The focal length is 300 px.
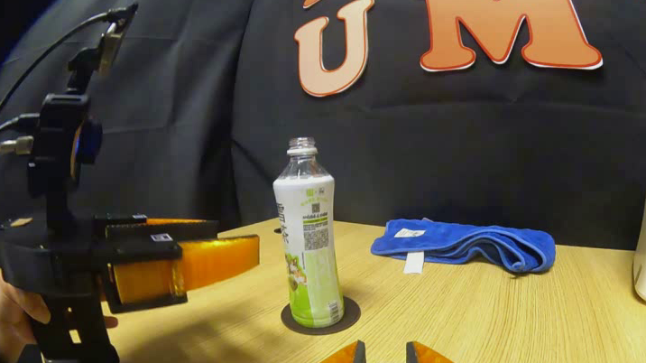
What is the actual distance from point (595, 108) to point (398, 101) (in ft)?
1.313

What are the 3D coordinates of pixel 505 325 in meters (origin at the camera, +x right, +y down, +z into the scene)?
(0.180, 0.163, 0.212)

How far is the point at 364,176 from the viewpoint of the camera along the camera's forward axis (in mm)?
672

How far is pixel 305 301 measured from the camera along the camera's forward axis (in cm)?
26.8

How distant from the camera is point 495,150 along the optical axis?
45.2cm

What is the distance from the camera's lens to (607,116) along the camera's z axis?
11.15 inches

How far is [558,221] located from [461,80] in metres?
0.354

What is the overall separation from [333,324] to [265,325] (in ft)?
0.256

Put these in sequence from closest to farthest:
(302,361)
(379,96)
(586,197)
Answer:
(302,361), (586,197), (379,96)

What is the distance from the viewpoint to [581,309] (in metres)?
0.192

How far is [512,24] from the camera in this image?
14.77 inches

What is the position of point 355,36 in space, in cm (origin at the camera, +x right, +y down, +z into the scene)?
(5.9, -42.9, 65.6)

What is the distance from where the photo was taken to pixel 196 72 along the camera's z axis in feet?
3.281

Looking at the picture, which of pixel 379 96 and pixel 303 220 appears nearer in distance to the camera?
pixel 303 220

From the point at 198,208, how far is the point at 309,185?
886 millimetres

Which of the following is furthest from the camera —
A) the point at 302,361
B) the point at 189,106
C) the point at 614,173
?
the point at 189,106

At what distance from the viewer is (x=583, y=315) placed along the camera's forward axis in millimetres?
180

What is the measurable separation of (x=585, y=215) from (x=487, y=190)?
19.9 cm

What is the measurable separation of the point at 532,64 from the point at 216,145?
1.039 metres

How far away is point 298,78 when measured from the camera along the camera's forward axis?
0.822m

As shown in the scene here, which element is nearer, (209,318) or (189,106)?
(209,318)

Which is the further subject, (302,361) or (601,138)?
(601,138)

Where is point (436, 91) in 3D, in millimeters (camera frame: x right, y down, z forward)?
(214, -212, 520)
